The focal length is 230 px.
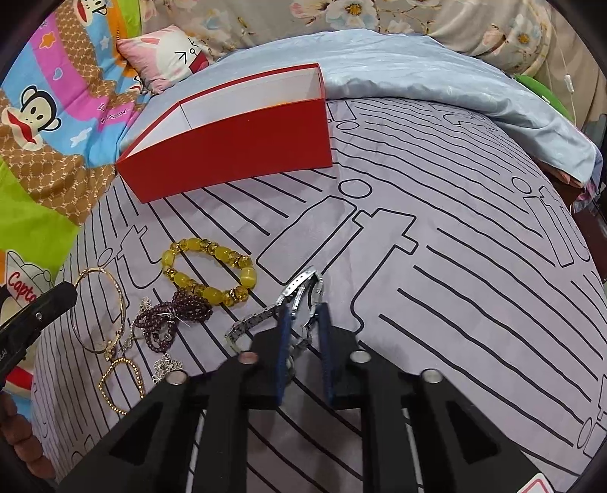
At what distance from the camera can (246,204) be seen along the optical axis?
0.19 metres

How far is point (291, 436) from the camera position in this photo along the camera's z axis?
93 millimetres

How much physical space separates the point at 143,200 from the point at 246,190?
14.3 cm

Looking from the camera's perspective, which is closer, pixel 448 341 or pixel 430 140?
pixel 448 341

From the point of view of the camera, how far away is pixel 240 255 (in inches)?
6.03

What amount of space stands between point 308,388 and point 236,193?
166 mm

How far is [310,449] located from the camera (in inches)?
3.44

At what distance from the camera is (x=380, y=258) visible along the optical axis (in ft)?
0.46

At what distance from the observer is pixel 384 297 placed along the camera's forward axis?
0.413 feet

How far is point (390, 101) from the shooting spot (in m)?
0.27

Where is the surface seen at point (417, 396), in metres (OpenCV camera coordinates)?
(0.037, 0.046, 0.060)

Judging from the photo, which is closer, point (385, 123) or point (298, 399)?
point (298, 399)

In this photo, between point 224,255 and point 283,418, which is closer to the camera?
point 283,418

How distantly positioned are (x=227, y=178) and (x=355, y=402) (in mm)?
209

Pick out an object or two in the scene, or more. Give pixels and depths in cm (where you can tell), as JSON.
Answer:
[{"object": "striped grey bedsheet", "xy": [455, 266], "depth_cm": 12.6}, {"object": "silver watch", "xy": [300, 288], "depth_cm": 13.3}, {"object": "small silver ornament", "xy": [167, 366]}, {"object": "gold chain", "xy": [121, 383]}, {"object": "box", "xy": [235, 152], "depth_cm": 18.3}, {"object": "purple bead strand", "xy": [175, 315]}]

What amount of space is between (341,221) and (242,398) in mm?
128

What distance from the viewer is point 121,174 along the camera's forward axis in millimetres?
190

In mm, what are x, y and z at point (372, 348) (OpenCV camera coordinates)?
(35, 48, 112)
